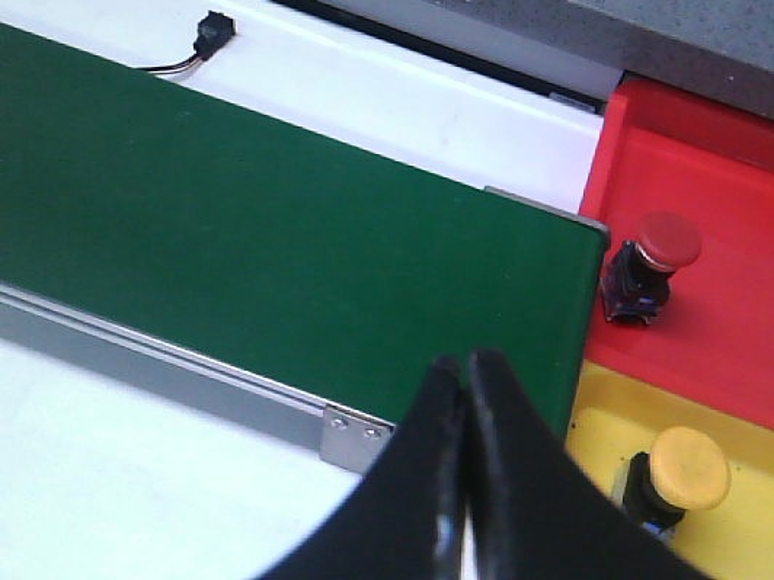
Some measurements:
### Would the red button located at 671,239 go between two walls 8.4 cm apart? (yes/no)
yes

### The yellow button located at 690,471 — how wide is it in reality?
approximately 3.7 cm

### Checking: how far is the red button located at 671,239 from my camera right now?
approximately 40.6 cm

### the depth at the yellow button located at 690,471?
approximately 32.9 cm

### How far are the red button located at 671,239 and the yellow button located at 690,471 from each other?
approximately 13.0 cm

